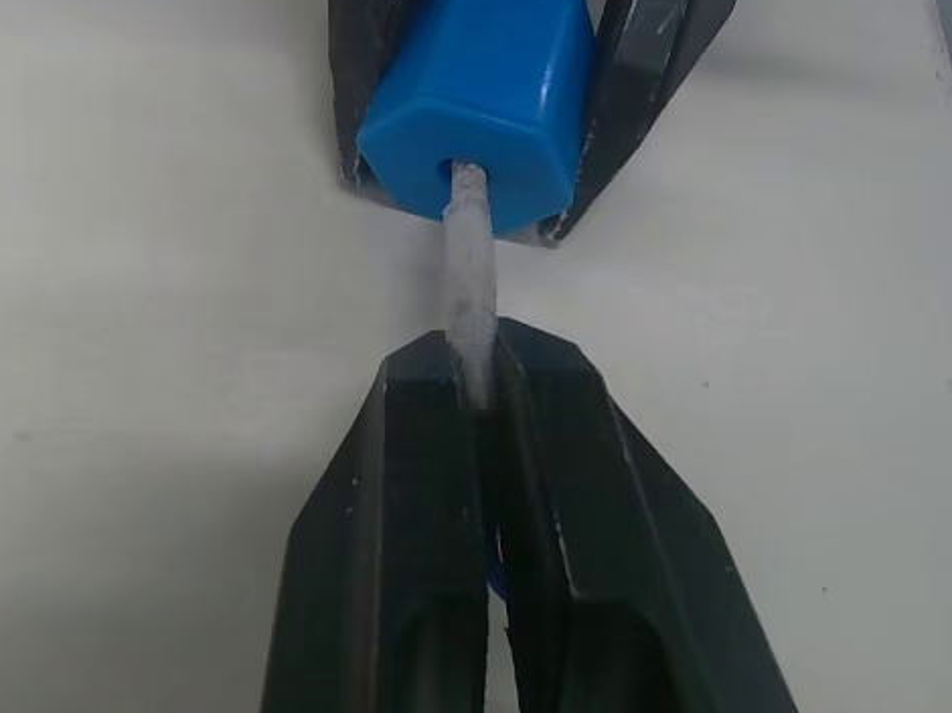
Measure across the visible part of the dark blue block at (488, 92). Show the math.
Real size: about 2.8 cm
Endpoints: (389, 68), (584, 115)
Size in the image = sqrt((584 - 389)^2 + (115 - 68)^2) = 201 px
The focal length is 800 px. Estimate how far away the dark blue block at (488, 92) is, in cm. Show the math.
Depth = focal length * real size / size in the image = 800 * 2.8 / 201 = 11.1 cm
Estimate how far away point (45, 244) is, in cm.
11.6
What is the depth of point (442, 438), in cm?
6.9
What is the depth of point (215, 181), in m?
0.12
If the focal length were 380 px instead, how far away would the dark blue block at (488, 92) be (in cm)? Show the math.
Depth = focal length * real size / size in the image = 380 * 2.8 / 201 = 5.3 cm
